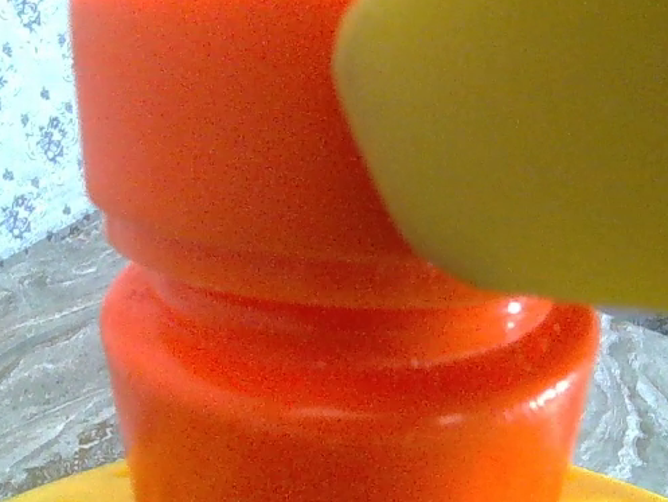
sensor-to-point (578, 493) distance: 69 mm.
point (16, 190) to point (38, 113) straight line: 79 mm.
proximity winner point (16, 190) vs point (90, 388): Point (90, 388).
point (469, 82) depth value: 35 mm.
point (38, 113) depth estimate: 523 mm.
